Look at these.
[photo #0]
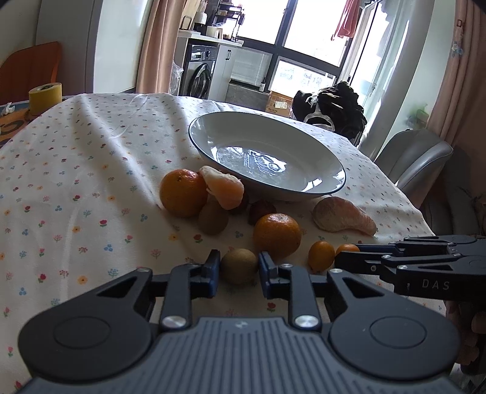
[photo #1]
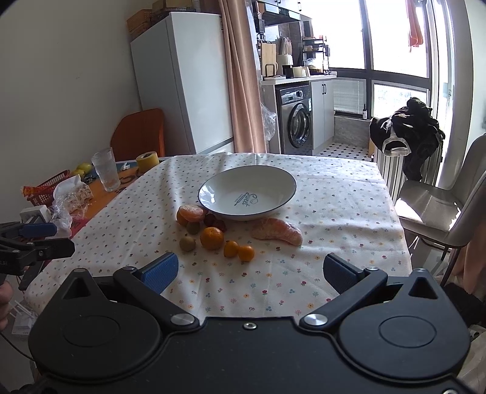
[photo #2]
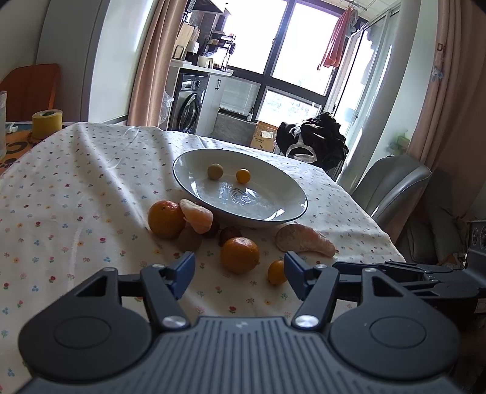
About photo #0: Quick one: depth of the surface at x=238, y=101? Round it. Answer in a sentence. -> Relative to the camera, the surface at x=238, y=101 sits at a depth of 268cm.
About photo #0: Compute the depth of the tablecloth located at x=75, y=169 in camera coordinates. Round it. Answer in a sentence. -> The camera is separated from the tablecloth located at x=75, y=169 by 20cm.
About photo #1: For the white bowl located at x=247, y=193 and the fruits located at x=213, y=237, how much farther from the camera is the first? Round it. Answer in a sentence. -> Seen from the camera, the white bowl located at x=247, y=193 lies further off than the fruits located at x=213, y=237 by about 15cm.
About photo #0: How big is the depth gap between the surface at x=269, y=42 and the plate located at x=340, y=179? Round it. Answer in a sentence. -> Seen from the camera, the surface at x=269, y=42 lies further off than the plate located at x=340, y=179 by about 200cm.
